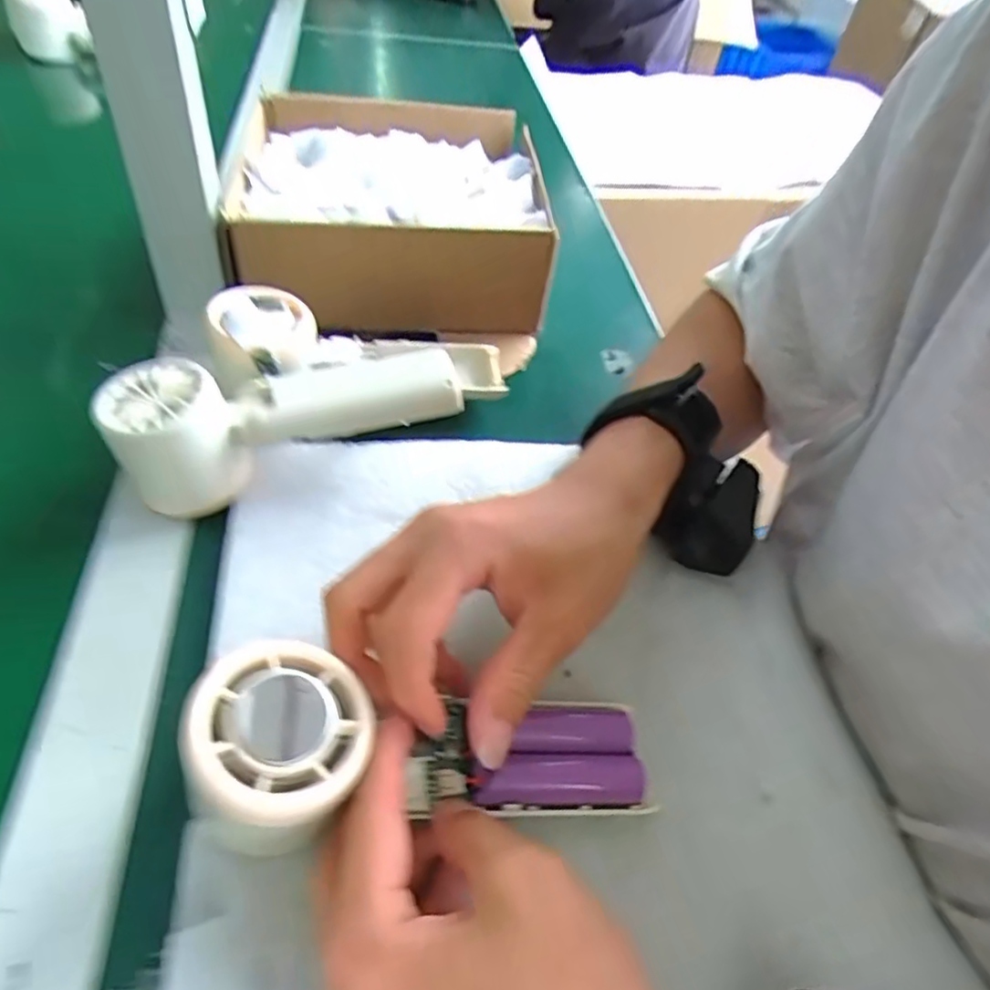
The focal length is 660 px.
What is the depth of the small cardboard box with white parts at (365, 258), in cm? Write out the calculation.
Endpoints: (223, 235), (559, 235)
True size ~ 24.2 cm
Apparent size = 559 - 223 = 336 px
Distance = focal length * true size / apparent size = 660 * 24.2 / 336 = 47.5 cm
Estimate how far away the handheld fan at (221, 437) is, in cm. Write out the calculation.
Endpoints: (91, 419), (464, 404)
True size ~ 18.5 cm
Apparent size = sqrt((464 - 91)**2 + (419 - 404)**2) = 373 px
Distance = focal length * true size / apparent size = 660 * 18.5 / 373 = 32.7 cm
